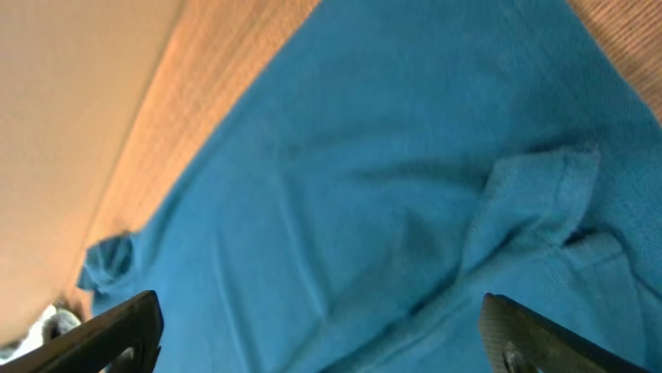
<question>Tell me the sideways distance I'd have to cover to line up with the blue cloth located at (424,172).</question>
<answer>right: 5.6 cm</answer>
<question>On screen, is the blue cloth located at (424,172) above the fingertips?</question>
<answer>yes</answer>
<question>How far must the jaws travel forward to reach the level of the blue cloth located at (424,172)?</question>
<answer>11.2 cm</answer>
